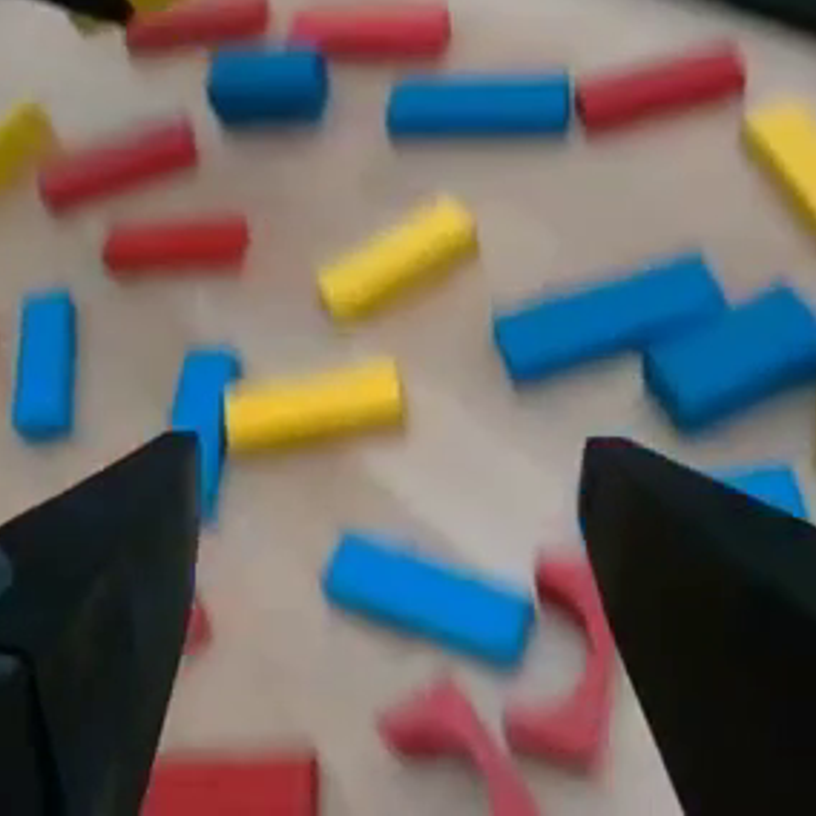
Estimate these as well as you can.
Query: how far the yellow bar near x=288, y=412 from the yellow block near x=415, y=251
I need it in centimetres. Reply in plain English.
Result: The straight-line distance between the yellow bar near x=288, y=412 and the yellow block near x=415, y=251 is 10 cm.
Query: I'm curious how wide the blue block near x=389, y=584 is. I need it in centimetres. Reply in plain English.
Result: The span of the blue block near x=389, y=584 from edge to edge is 3 cm.
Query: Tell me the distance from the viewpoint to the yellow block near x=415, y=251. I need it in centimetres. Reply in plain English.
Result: The yellow block near x=415, y=251 appears at a camera distance of 43 cm.
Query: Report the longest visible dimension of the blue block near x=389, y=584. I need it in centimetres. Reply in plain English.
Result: Measured along its longest side, the blue block near x=389, y=584 is about 8 cm.
